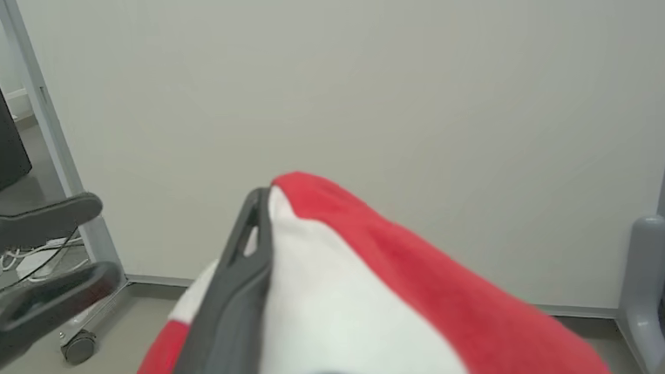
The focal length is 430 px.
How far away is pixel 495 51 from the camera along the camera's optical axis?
1.844ft

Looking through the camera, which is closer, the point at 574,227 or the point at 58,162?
the point at 574,227

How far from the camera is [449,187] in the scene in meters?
0.66

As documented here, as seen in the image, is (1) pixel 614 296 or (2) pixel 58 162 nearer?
(1) pixel 614 296

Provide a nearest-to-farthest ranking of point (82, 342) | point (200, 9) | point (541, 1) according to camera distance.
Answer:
1. point (541, 1)
2. point (200, 9)
3. point (82, 342)

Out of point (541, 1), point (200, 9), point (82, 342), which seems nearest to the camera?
point (541, 1)

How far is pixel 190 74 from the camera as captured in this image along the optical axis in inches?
26.04

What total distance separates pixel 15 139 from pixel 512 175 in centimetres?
218.9

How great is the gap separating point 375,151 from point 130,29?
0.44m

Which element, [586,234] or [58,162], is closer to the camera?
[586,234]

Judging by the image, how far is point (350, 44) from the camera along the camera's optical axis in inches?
23.36

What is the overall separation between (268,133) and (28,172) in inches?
75.65

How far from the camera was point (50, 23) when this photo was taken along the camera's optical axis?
67.2 cm

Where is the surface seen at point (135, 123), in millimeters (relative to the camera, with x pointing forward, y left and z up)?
(726, 355, 114)

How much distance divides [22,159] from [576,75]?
229.5 cm

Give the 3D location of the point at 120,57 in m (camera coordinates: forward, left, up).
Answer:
(0.675, 0.357, 0.218)

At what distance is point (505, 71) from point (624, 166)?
0.20m

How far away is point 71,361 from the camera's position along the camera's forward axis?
0.77 meters

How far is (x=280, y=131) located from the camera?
0.67 meters

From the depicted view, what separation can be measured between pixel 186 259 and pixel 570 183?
68.2 cm

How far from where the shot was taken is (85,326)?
31.51 inches

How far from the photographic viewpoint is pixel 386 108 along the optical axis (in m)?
0.62

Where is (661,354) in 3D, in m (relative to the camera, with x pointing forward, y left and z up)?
(0.619, -0.446, -0.228)
